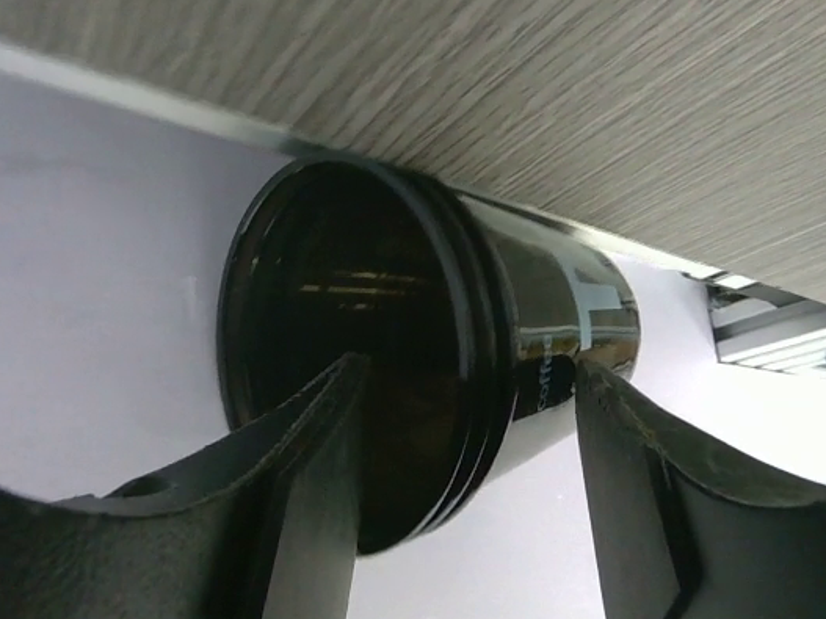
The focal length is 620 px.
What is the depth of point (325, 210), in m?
0.15
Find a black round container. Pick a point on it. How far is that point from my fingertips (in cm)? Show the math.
Where the fingertips would meet: at (474, 354), depth ≈ 14.9 cm
Black round container: at (472, 303), depth ≈ 11.8 cm
Forward = object depth − fingertip depth = 11.8 − 14.9 = -3.1 cm
Right of the fingertips ≈ 0.0 cm
Down from the fingertips ≈ -1.4 cm
Distance = √(forward² + right² + down²) = √((-3.1)² + 0.0² + (-1.4)²) = 3.4 cm
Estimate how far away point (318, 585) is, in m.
0.08
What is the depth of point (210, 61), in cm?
9.5
